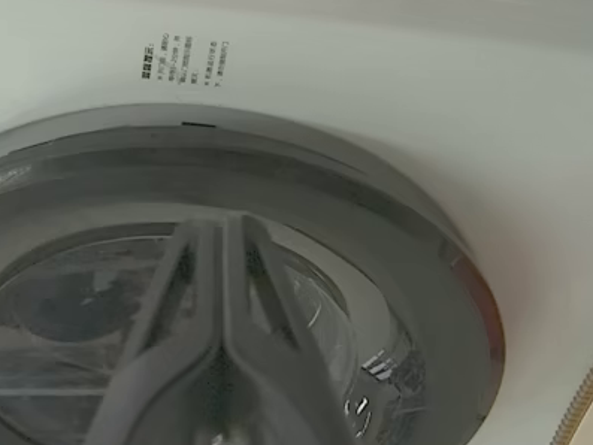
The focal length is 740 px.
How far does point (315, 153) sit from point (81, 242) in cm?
16.0

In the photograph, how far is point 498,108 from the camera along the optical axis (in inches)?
17.56

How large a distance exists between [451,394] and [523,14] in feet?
0.893

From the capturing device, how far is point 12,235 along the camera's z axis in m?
0.428

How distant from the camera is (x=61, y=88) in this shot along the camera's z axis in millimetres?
408

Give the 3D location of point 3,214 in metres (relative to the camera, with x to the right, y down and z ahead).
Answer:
(-0.168, -0.004, 0.403)

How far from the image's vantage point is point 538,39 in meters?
0.424

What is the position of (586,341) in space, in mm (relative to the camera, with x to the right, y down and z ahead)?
(210, 87, 579)

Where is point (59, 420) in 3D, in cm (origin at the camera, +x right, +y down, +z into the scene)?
(-20.5, 17.0, 61.9)

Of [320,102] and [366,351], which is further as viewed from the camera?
[366,351]

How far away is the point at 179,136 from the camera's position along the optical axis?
1.291ft

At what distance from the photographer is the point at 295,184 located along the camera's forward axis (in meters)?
0.404

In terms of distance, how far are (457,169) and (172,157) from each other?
0.185m

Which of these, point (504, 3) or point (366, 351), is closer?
point (504, 3)

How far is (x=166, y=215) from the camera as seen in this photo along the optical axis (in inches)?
17.15

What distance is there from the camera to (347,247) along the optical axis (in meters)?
0.454

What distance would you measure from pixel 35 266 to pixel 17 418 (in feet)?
0.642

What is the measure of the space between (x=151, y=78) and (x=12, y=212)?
0.111 meters

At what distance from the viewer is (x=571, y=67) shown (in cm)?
43.5

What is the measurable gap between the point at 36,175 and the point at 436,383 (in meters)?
0.322
